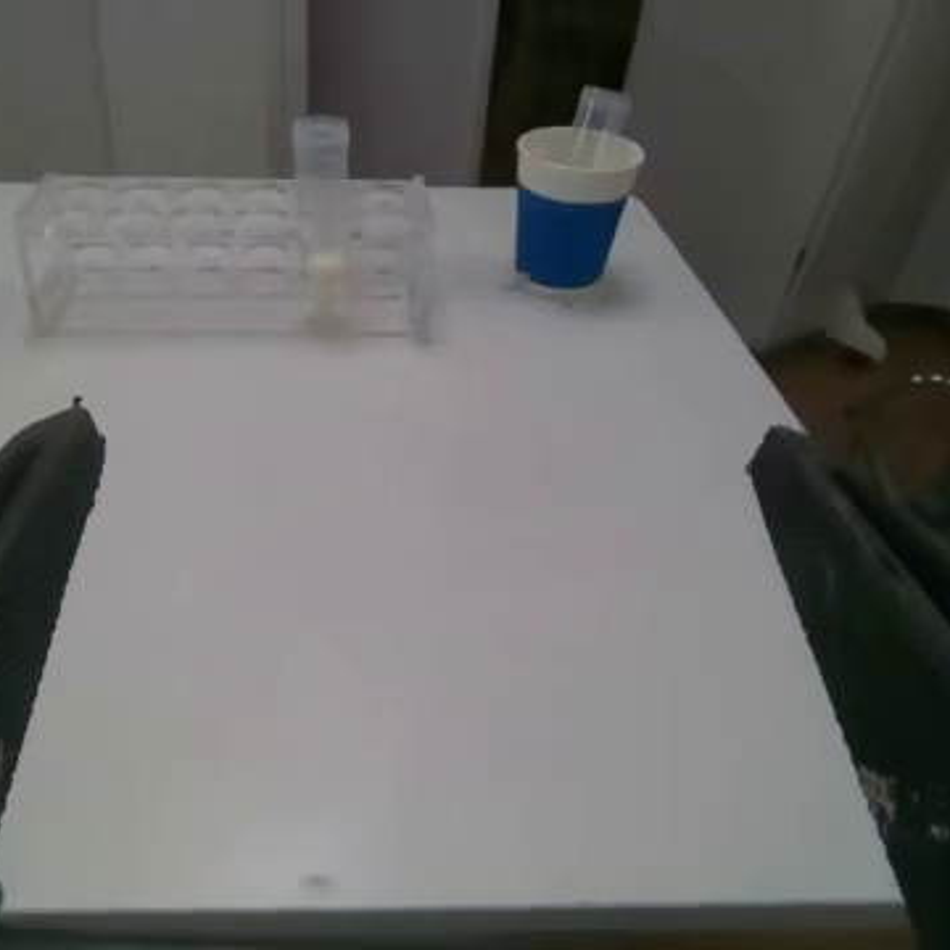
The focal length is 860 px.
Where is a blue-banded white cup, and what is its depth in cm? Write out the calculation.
Pixel: (581, 162)
Opposite edges: (577, 286), (581, 131)
Size in the image = √((581 − 577)² + (286 − 131)²) = 155 px
Actual size ≈ 9.9 cm
Distance from the camera = focal length × actual size / size in the image = 860 × 9.9 / 155 = 54.9 cm
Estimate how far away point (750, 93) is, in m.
1.45
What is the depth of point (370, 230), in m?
0.50
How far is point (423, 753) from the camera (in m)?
0.31
